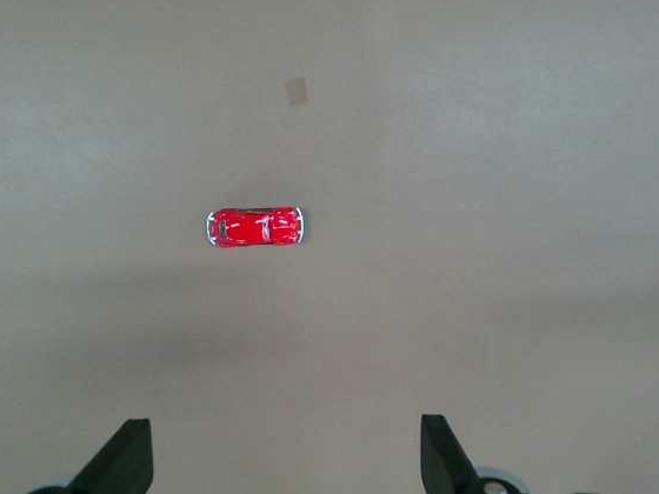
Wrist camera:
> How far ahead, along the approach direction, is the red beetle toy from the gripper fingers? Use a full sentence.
The approach depth from the fingertips to the red beetle toy is about 0.380 m.
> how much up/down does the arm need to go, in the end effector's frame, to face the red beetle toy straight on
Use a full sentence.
The up/down offset of the red beetle toy from the tool axis, in the gripper's frame, is 0.058 m up.
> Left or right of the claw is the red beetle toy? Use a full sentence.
In the photo, the red beetle toy is found to the left of the gripper.
